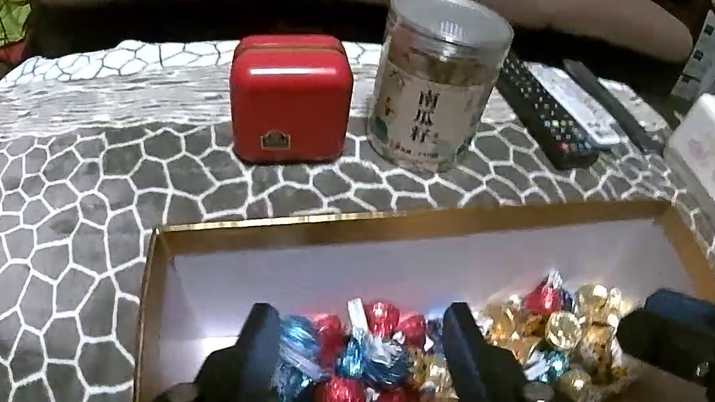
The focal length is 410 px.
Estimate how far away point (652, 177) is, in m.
0.329
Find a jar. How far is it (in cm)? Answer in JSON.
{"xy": [436, 79], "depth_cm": 22.7}
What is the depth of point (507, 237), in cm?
16.2
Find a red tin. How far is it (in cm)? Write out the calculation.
Position in the image: (290, 105)
Edges: (230, 99), (351, 99)
Apparent size = 351 − 230 = 121 px
Physical size ≈ 7.2 cm
Depth = focal length × physical size / apparent size = 410 × 7.2 / 121 = 24.4 cm
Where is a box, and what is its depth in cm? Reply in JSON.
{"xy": [396, 222], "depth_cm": 14.2}
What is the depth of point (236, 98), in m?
0.227
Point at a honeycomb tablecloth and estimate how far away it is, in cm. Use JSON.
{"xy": [31, 230], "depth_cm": 20.4}
